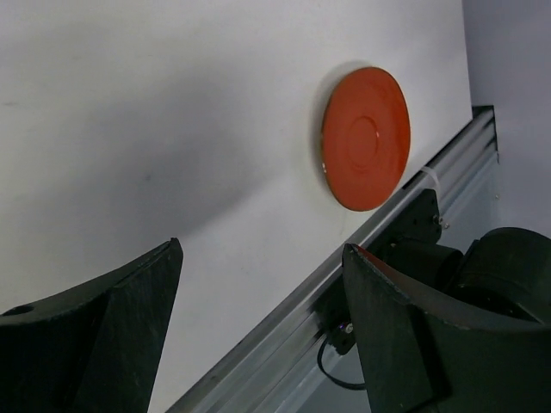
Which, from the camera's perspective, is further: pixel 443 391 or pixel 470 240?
pixel 470 240

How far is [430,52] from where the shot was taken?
346 millimetres

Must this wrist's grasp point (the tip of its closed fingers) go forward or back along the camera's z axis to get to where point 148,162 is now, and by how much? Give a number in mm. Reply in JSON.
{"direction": "forward", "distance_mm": 37}

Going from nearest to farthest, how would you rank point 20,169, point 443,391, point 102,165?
point 443,391 → point 20,169 → point 102,165

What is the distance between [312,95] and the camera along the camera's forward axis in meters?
0.253

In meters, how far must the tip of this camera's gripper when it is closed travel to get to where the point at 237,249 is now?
0.086

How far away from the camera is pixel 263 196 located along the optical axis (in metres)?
0.239

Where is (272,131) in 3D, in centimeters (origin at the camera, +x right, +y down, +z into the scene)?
(-0.1, -5.4, 23.5)

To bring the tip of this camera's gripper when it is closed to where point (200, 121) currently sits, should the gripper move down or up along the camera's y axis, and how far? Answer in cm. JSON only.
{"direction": "up", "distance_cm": 7.0}

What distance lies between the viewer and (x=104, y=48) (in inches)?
6.46

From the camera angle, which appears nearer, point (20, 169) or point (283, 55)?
point (20, 169)

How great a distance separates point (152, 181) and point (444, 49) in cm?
34.6

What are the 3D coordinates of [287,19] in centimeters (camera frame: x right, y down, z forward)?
(0.9, -12.9, 22.8)

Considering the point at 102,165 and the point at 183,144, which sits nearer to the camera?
the point at 102,165

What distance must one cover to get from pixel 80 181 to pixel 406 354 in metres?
0.162

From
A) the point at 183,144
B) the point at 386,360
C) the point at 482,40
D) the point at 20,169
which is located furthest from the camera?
the point at 482,40

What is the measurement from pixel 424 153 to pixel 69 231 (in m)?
0.342

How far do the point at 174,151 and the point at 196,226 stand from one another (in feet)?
0.157

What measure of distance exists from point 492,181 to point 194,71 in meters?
0.484

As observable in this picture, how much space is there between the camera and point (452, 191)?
16.60 inches

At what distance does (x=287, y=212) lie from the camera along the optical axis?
25.5 centimetres

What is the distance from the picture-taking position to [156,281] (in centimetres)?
11.9

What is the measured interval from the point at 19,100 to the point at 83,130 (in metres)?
0.027

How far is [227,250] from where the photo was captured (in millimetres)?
228

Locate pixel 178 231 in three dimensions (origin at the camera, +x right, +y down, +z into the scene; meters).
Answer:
(-0.058, 0.014, 0.203)

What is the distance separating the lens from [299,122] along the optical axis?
0.819 feet

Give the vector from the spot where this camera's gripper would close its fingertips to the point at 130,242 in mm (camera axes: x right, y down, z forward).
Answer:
(-74, 1, 37)
